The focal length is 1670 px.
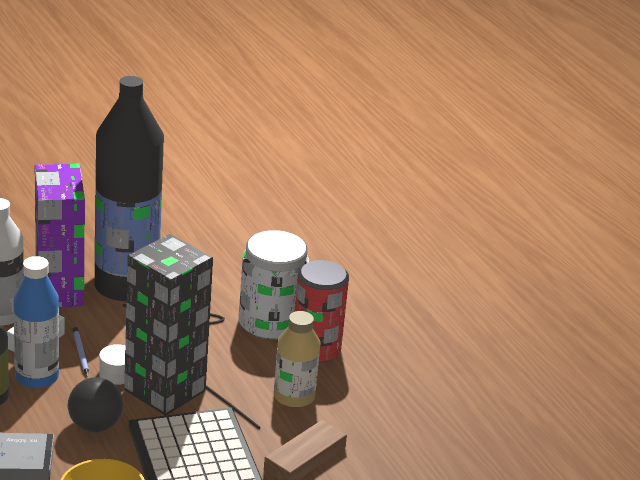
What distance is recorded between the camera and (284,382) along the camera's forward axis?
6.807 ft

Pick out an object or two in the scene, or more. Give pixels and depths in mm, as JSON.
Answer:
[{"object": "can", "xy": [324, 303], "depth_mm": 2119}, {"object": "bottle", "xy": [297, 362], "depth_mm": 2053}]

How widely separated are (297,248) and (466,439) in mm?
335

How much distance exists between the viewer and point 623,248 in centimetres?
247.9

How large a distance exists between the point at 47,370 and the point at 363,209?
634 millimetres

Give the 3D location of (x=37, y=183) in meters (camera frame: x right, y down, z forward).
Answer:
(-0.368, -0.074, 2.171)

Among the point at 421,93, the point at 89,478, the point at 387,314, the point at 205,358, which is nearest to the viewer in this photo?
the point at 89,478

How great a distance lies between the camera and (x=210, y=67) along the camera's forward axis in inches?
113.23

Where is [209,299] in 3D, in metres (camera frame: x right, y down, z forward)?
(-0.134, 0.072, 2.025)

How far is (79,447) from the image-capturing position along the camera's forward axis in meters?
1.990

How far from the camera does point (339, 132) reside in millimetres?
2714

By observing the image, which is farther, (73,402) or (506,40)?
(506,40)

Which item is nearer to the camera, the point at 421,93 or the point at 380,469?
the point at 380,469

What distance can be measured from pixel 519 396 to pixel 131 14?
1232mm

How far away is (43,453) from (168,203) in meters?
0.619

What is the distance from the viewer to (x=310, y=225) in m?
2.462

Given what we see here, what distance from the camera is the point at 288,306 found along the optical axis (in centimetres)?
218.0

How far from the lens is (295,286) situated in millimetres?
2169
